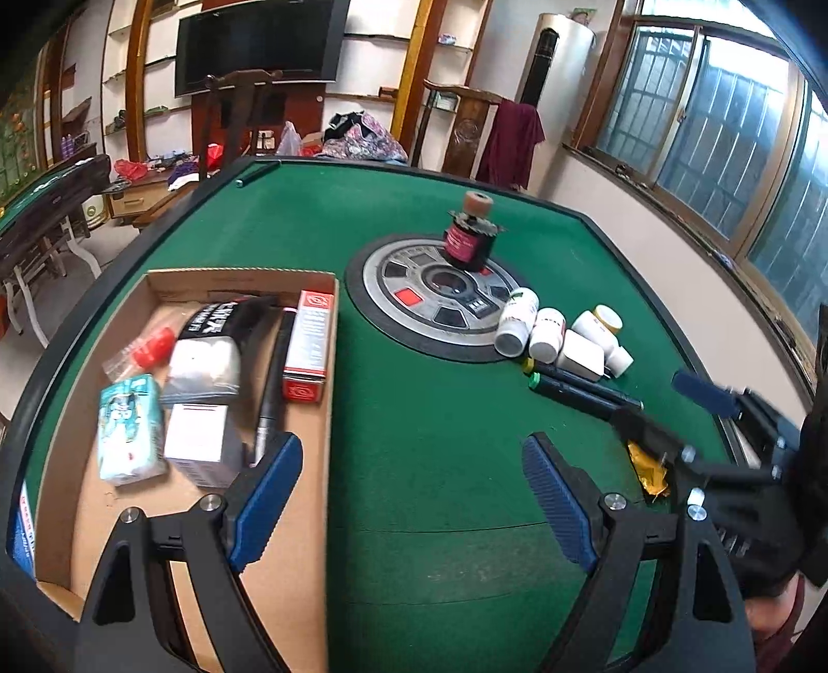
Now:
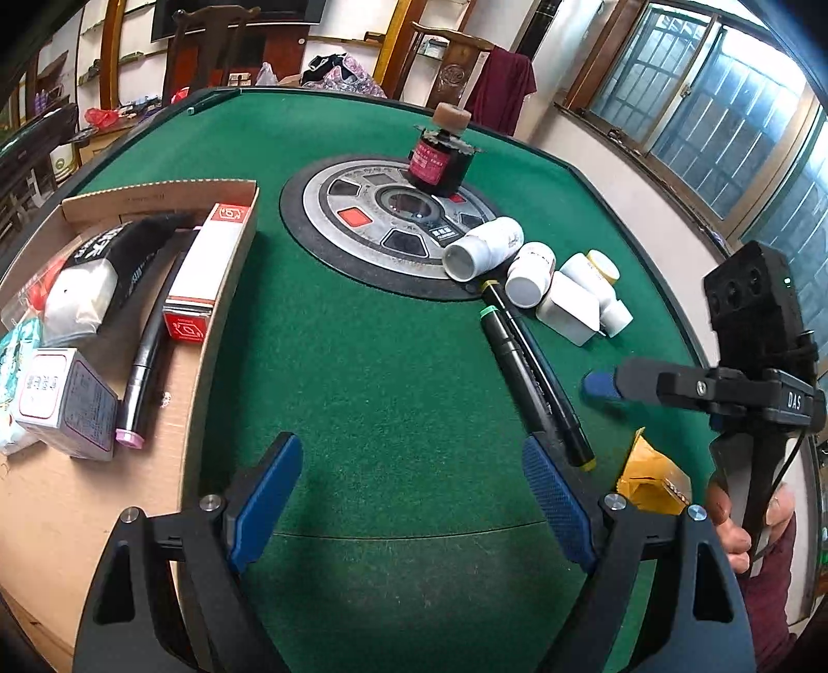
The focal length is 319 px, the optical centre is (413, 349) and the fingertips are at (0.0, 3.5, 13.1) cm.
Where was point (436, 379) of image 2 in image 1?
[484, 421]
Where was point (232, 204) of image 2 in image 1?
[318, 292]
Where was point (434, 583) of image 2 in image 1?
[488, 563]
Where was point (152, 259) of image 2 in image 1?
[251, 332]
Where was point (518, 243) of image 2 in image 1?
[535, 311]
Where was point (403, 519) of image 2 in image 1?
[465, 518]
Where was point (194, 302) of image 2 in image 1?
[307, 372]
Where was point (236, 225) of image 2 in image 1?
[325, 310]
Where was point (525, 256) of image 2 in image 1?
[540, 323]
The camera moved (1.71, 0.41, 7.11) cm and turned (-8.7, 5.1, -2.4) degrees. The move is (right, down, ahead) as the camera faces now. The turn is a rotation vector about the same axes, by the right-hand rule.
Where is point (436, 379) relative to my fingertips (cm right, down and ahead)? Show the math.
Match in image 1: (484, 421)
Lens distortion: too large to triangulate
Depth ≈ 17.9 cm
Right of the camera = (x - centre x) * depth / focal length = (436 - 413) * 17.9 / 319 = 1.3 cm
Down from the camera = (y - centre y) * depth / focal length = (379 - 349) * 17.9 / 319 = 1.7 cm
From the fingertips = (right, down, depth) - fingertips = (1.3, 1.7, 17.9) - (0.0, 3.5, 13.1) = (1.3, -1.8, 4.8) cm
Between the fingers? no
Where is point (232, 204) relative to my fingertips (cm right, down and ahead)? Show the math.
Match in image 1: (318, 292)
Lens distortion: too large to triangulate
Depth ≈ 17.3 cm
Right of the camera ≈ -12.1 cm
Down from the camera ≈ -9.7 cm
From the fingertips = (right, down, depth) - fingertips = (-12.1, -9.7, 17.3) - (0.0, 3.5, 13.1) = (-12.1, -13.2, 4.2) cm
Between the fingers? no
